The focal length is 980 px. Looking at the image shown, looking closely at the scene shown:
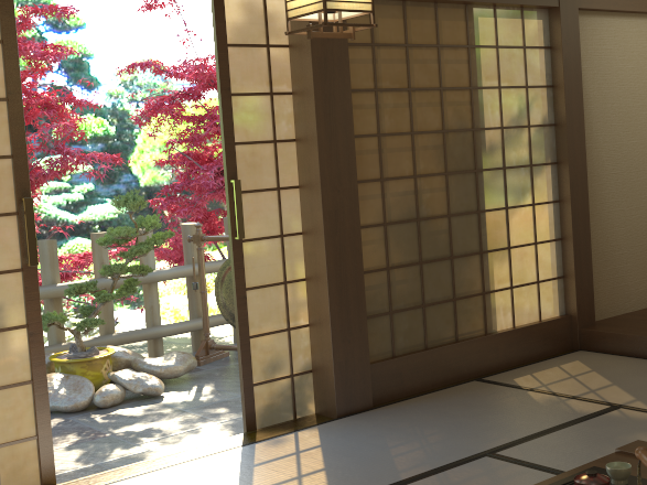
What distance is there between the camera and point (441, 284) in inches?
227

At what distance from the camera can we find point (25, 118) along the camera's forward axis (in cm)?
770

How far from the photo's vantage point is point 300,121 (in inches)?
202

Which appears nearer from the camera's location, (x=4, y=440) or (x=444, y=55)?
(x=4, y=440)

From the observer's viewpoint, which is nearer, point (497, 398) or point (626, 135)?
point (497, 398)

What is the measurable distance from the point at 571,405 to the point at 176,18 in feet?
25.2

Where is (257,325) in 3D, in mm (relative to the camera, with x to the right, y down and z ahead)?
(-344, 431, 5091)

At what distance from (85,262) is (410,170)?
3570 mm

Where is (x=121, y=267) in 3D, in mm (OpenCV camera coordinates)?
(-1348, 165, 6528)

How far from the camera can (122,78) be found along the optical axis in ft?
36.4

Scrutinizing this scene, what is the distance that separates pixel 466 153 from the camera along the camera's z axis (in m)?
5.87

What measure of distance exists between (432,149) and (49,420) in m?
2.64

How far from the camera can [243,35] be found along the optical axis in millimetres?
4989

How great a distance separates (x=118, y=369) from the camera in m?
6.85

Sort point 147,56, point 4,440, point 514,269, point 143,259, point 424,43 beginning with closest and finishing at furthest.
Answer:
point 4,440, point 424,43, point 514,269, point 143,259, point 147,56

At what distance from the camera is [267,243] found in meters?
5.12

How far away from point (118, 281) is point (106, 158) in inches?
41.2

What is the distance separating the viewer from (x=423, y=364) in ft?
18.4

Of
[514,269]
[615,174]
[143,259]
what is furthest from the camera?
[143,259]

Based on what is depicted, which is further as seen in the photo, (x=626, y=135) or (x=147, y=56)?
(x=147, y=56)

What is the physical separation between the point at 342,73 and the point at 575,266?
2.25 meters

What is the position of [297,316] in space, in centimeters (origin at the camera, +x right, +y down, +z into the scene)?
(-14, 40, 525)

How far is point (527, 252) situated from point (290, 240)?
5.88 ft
